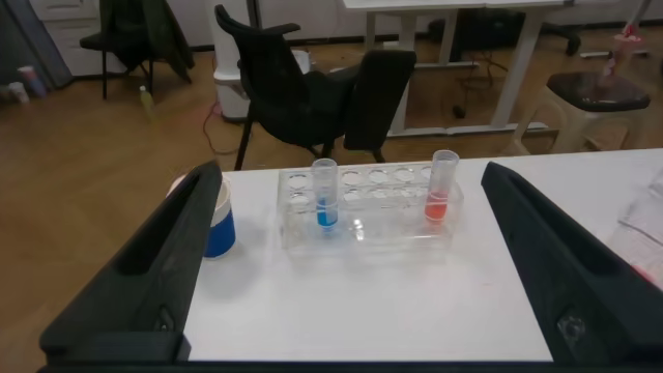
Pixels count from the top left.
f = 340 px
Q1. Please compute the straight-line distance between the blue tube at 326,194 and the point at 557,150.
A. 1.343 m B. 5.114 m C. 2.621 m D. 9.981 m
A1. A

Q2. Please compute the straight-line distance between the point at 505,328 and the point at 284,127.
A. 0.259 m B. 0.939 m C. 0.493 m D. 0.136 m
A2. B

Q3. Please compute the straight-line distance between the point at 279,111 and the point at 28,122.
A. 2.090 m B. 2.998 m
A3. A

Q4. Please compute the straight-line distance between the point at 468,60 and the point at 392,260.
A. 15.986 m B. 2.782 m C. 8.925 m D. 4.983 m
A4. B

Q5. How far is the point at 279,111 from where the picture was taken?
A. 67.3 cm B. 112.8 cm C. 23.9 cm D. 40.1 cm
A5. B

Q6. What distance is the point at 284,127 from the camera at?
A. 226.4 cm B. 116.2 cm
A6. B

